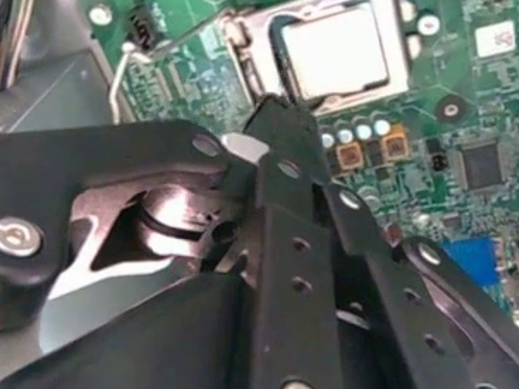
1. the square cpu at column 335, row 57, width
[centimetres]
3.4cm.
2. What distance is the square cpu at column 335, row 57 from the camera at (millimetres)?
209mm.
